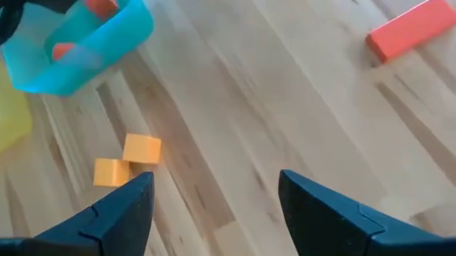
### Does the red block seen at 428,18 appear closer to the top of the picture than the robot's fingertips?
Yes.

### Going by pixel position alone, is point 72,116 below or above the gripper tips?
Point 72,116 appears above the gripper tips in the picture.

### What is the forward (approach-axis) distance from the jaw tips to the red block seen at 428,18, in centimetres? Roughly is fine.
Roughly 16cm.

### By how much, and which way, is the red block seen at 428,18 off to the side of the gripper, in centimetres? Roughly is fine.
Roughly 19cm to the right.

